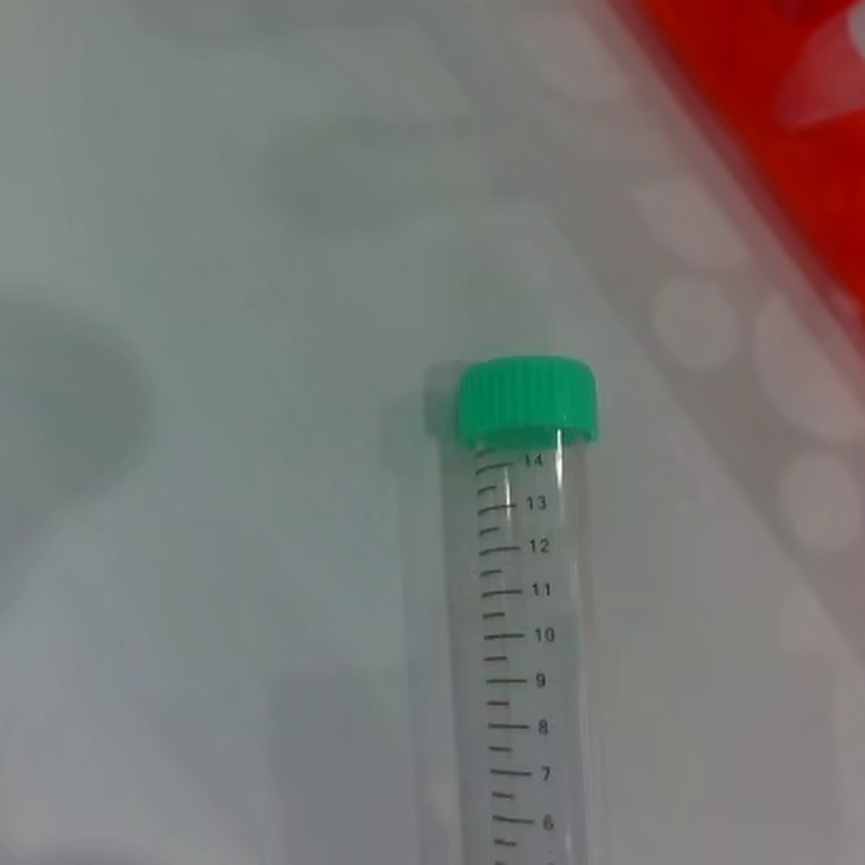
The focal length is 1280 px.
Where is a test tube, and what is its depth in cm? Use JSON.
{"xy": [516, 544], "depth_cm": 19.4}
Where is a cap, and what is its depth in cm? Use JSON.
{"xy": [516, 400], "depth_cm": 18.9}
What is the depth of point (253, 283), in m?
0.202
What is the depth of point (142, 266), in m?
0.197
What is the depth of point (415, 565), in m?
0.196
